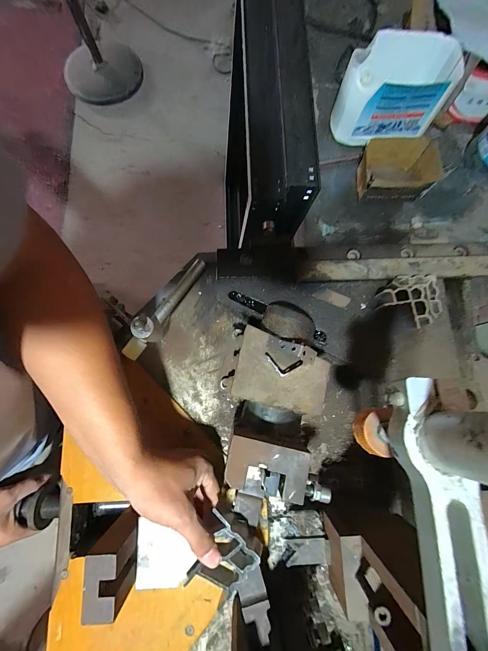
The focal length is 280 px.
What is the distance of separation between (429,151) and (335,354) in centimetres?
52.2

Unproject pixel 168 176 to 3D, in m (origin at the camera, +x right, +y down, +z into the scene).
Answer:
(-0.424, -0.840, 1.571)

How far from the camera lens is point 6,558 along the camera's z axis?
115.4cm

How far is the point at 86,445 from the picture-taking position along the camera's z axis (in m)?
0.28

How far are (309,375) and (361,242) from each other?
0.42 meters

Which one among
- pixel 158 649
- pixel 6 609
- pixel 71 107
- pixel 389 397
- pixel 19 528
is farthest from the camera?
pixel 71 107

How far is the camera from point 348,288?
1.254ft

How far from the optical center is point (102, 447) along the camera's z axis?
10.79 inches

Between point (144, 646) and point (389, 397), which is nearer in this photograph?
point (389, 397)

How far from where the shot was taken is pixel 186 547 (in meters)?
0.32

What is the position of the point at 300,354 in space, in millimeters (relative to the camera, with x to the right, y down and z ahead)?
(63, 32, 308)

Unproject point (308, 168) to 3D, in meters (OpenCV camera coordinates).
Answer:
(0.123, -0.300, 0.532)

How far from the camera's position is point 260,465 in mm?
272

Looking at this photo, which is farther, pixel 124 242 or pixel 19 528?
pixel 124 242

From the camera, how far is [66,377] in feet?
0.87

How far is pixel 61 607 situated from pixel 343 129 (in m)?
0.93

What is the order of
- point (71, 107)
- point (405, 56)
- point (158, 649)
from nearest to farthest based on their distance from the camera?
point (158, 649) < point (405, 56) < point (71, 107)

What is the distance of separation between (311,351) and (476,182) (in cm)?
63.2

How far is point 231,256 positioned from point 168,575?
0.39 meters

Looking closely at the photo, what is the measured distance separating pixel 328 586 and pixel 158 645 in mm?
222

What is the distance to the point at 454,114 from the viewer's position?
622 millimetres

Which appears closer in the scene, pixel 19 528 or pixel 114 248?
pixel 19 528

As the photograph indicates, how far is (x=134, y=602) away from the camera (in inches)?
13.68
